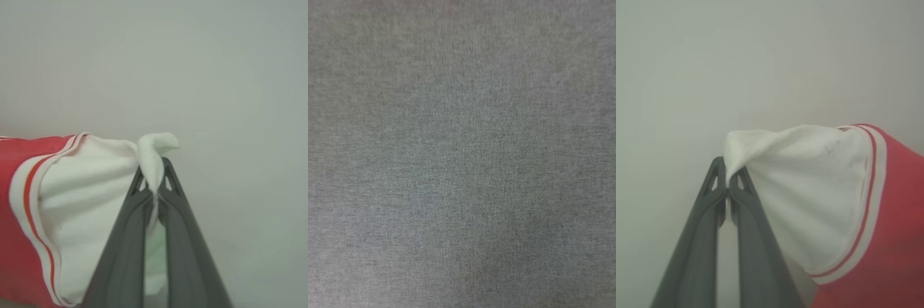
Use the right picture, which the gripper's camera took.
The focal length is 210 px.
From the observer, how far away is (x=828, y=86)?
1.004 ft

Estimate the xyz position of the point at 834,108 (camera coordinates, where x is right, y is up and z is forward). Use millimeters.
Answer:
(92, 66, 319)

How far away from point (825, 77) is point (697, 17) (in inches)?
7.31

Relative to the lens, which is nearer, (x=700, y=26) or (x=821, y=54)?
(x=700, y=26)

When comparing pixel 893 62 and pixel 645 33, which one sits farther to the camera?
pixel 893 62

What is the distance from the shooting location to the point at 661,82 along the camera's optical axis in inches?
10.00

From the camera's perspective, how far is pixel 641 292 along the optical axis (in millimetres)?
327

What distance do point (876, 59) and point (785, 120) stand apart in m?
0.15

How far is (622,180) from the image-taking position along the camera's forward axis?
282 millimetres

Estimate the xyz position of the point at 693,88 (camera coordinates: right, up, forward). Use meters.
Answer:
(-0.102, 0.088, 0.266)

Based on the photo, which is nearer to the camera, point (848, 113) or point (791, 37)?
point (791, 37)

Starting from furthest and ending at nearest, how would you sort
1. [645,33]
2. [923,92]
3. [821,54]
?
[923,92] > [821,54] > [645,33]

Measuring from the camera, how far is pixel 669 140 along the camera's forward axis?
280 millimetres

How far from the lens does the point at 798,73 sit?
0.29 metres

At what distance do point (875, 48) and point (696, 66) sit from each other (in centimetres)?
24.5

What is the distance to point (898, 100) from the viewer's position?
33.7 cm

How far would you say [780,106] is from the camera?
0.985ft

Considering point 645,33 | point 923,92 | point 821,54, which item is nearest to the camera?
point 645,33

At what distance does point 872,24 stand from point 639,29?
303 millimetres

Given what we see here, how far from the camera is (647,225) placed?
1.020ft

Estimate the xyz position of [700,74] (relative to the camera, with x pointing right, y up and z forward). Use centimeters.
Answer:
(-9.0, 10.5, 26.3)

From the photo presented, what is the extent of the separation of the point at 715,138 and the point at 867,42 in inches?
9.72

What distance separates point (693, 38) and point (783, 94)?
139 millimetres
